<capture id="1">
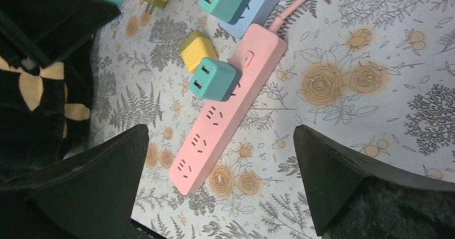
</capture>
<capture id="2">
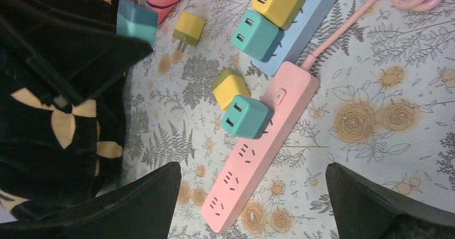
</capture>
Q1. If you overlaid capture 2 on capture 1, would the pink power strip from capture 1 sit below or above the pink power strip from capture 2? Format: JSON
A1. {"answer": "above"}

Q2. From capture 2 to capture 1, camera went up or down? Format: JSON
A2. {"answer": "down"}

